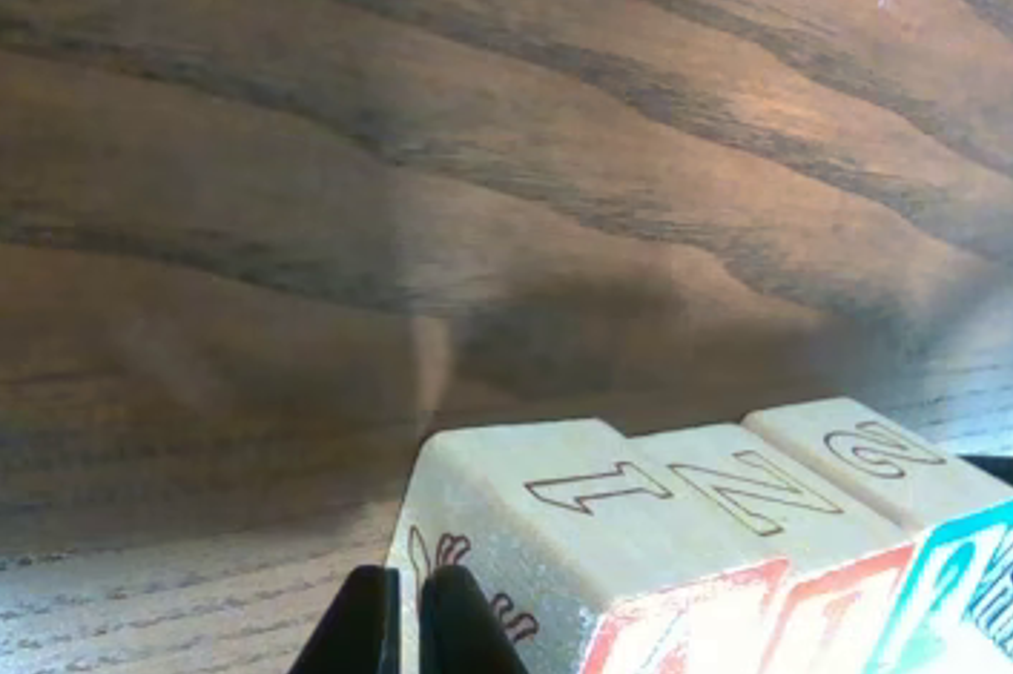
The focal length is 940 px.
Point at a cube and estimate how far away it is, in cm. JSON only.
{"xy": [621, 575], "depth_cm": 8.8}
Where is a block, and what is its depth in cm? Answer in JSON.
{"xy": [885, 466], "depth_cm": 13.2}
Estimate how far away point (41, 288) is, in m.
0.075
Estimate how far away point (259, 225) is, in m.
0.083
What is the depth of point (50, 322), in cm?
7.6
